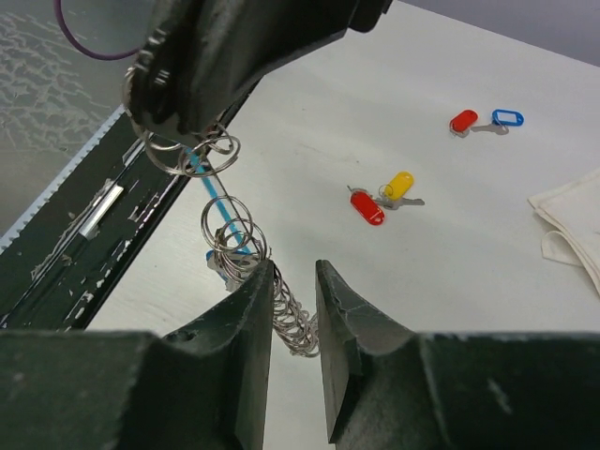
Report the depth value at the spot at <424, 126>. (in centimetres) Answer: 50.0
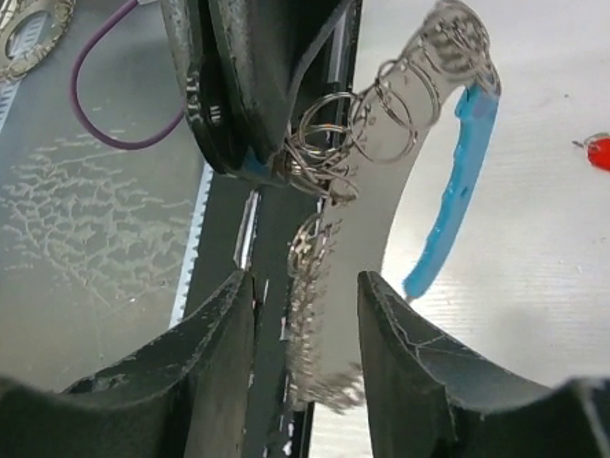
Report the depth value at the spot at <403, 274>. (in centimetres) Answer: 39.4
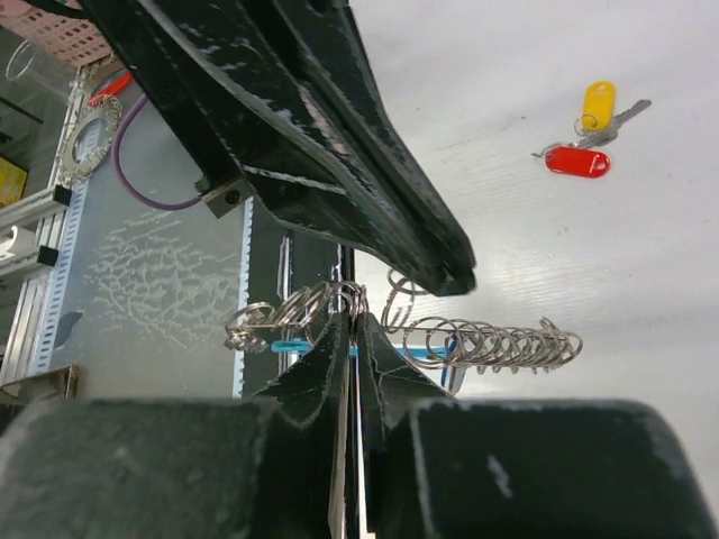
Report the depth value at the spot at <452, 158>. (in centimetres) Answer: 41.7
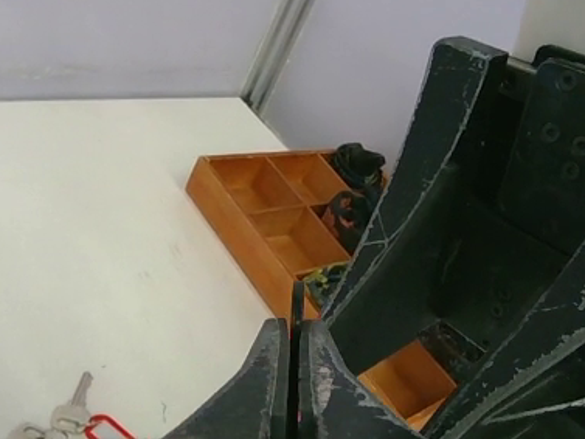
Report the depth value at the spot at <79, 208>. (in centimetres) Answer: 58.4
